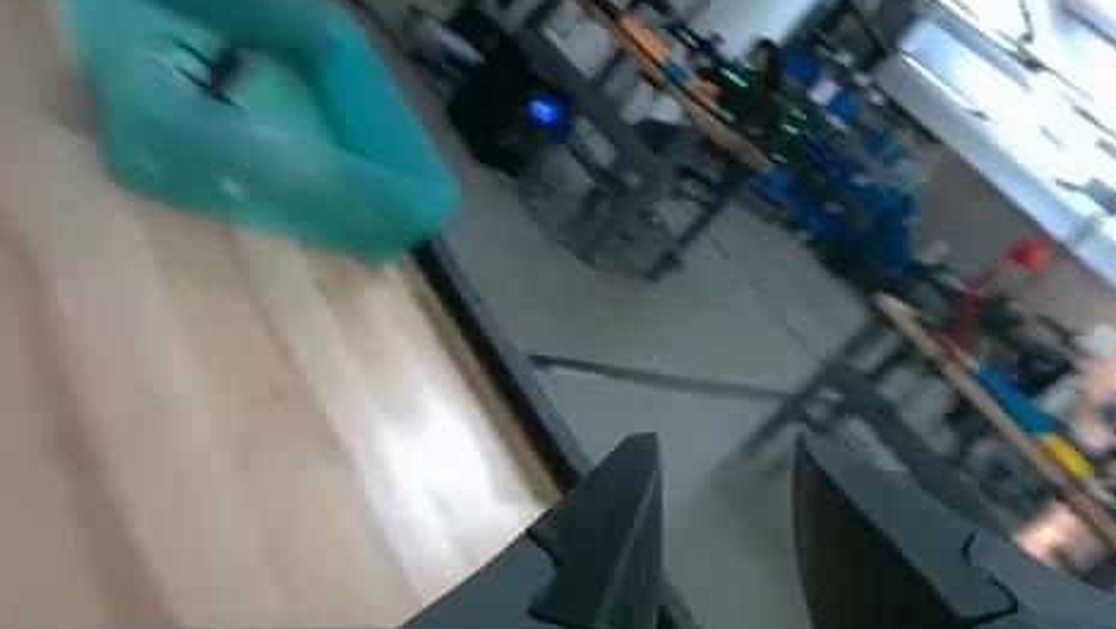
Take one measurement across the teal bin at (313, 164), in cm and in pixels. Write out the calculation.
Physical span ≈ 24.3 cm
Edges: (66, 8), (454, 202)
Span in the image = √((454 - 66)² + (202 - 8)²) = 434 px
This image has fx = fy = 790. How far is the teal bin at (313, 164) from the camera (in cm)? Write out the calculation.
Depth = focal length × physical span / span in the image = 790 × 24.3 / 434 = 44.2 cm
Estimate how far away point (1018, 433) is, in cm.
254.2
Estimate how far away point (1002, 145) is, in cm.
463.8
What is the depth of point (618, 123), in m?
3.413
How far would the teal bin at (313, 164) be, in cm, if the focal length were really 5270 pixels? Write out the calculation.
Depth = focal length × physical span / span in the image = 5270 × 24.3 / 434 = 295.1 cm
